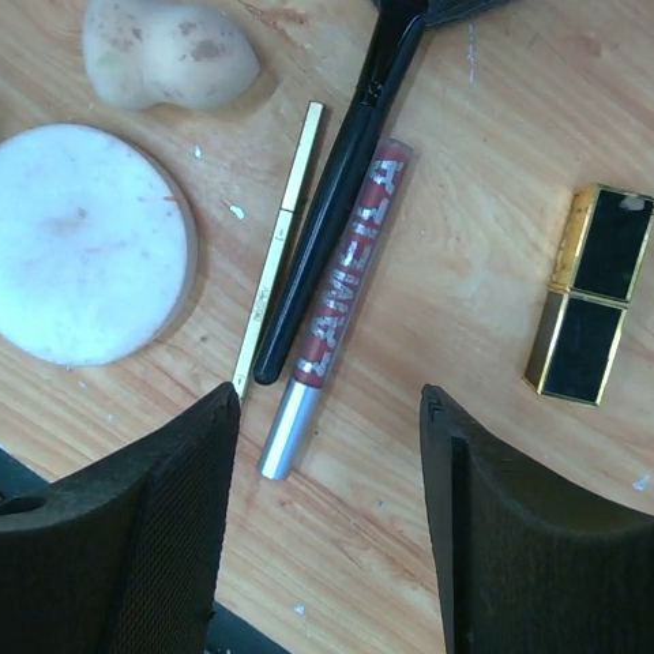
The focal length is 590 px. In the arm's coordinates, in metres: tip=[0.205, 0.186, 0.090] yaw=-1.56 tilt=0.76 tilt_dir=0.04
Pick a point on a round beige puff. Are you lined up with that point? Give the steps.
Round beige puff: pixel (76, 251)
Spot straight below the gripper: (346, 353)
Error right in the picture: about -0.098 m
Error up in the picture: about 0.040 m
Picture right, in the arm's axes = (cos(yaw), sin(yaw)) = (cos(-1.56), sin(-1.56)) = (0.011, -1.000)
Picture up, in the arm's axes = (-sin(yaw), cos(yaw)) = (1.000, 0.011)
Move = error right * picture right + error up * picture up = -0.098 * (0.011, -1.000) + 0.040 * (1.000, 0.011) = (0.039, 0.098) m
Goal = tip + move = (0.205, 0.186) + (0.039, 0.098) = (0.244, 0.284) m
Distance to move = sqrt(0.039^2 + 0.098^2) = 0.105 m
Lined up (within 0.02 m)? 0.105 >= 0.02, so no
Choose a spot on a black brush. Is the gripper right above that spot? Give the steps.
Black brush: pixel (386, 61)
Spot straight below the gripper: (346, 353)
Error right in the picture: about 0.015 m
Error up in the picture: about 0.104 m
Picture right, in the arm's axes = (cos(yaw), sin(yaw)) = (cos(-1.56), sin(-1.56)) = (0.011, -1.000)
Picture up, in the arm's axes = (-sin(yaw), cos(yaw)) = (1.000, 0.011)
Move = error right * picture right + error up * picture up = 0.015 * (0.011, -1.000) + 0.104 * (1.000, 0.011) = (0.104, -0.014) m
Goal = tip + move = (0.205, 0.186) + (0.104, -0.014) = (0.309, 0.172) m
Distance to move = sqrt(0.104^2 + (-0.014)^2) = 0.105 m
Lined up (within 0.02 m)? 0.105 >= 0.02, so no
